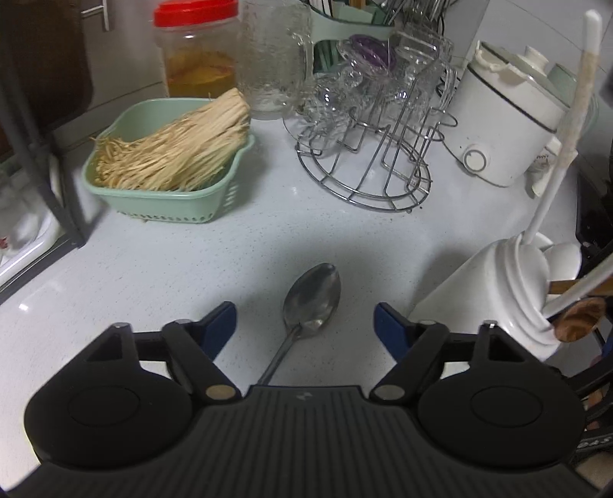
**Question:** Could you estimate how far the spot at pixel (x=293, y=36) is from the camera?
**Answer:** 25.4 centimeters.

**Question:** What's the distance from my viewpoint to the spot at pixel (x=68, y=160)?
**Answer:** I'd estimate 25.9 centimeters.

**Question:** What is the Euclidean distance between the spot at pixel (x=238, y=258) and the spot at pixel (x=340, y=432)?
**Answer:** approx 19.7 centimeters

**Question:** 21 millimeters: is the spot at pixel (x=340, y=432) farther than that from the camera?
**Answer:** yes

